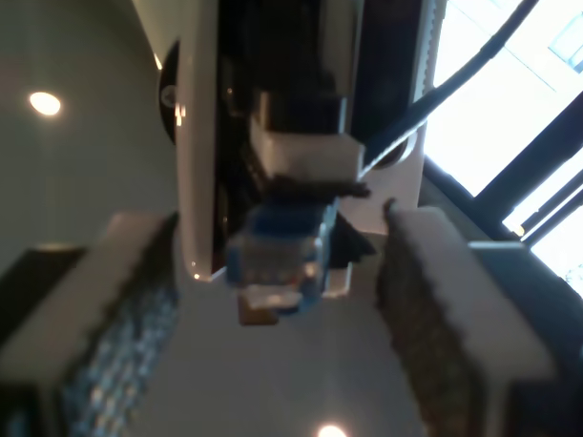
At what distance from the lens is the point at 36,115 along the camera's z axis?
2.223 meters

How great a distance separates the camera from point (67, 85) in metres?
2.246

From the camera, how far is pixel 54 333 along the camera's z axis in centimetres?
7.3

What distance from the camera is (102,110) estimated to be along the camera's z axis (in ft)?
7.442

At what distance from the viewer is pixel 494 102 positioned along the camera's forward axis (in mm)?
2737

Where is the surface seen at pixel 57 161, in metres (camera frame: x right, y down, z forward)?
(-0.896, -0.217, 2.240)

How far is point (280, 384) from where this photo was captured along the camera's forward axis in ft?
5.212

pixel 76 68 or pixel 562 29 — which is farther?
pixel 562 29

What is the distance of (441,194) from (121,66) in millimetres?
1421

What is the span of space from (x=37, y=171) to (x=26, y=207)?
0.474 feet

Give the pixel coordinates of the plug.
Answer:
(276,266)

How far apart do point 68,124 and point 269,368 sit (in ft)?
4.235

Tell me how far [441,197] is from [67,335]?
8.335 feet

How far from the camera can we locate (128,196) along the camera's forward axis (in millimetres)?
2277

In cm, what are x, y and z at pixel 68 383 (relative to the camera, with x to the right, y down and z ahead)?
(-2.7, 2.0, 7.1)

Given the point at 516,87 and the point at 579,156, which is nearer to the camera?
the point at 579,156

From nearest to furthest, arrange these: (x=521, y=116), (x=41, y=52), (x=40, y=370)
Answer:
(x=40, y=370) < (x=41, y=52) < (x=521, y=116)

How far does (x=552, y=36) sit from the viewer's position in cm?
294.2
